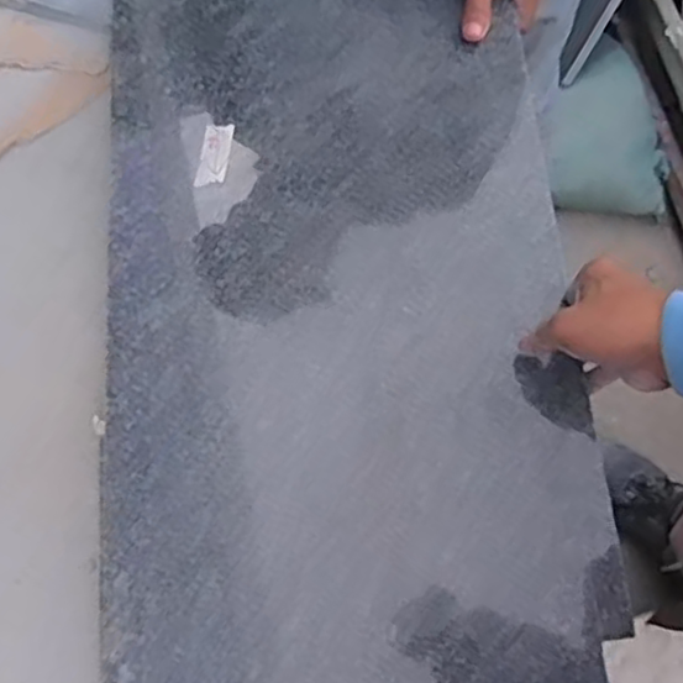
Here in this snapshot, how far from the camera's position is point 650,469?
132.0 centimetres

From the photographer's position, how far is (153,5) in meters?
0.746

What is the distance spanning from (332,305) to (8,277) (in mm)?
309

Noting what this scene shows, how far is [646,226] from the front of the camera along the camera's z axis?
4.963 ft

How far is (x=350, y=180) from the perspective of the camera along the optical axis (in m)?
0.665

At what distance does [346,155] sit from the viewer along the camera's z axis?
0.673 meters

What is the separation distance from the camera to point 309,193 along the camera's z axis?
2.178 feet

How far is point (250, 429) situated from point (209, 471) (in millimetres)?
43

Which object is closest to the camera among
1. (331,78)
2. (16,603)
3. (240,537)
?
(240,537)

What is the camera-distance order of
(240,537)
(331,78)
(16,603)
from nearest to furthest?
1. (240,537)
2. (16,603)
3. (331,78)

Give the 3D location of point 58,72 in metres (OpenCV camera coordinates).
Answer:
(-0.269, -0.255, 0.768)

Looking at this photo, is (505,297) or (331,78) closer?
(505,297)

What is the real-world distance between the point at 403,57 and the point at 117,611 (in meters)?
0.504

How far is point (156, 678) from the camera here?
540 millimetres

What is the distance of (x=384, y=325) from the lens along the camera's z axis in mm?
617

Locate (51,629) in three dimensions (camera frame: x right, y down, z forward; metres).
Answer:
(-0.229, 0.228, 0.627)

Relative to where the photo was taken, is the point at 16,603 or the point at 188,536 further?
the point at 16,603

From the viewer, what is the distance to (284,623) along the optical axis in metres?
0.545

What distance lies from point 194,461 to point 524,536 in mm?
242

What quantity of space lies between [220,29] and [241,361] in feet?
1.056

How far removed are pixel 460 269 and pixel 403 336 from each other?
0.071 meters

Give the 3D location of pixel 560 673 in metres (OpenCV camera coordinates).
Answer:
(0.143, 0.218, 0.520)

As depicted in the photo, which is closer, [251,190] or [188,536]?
[188,536]
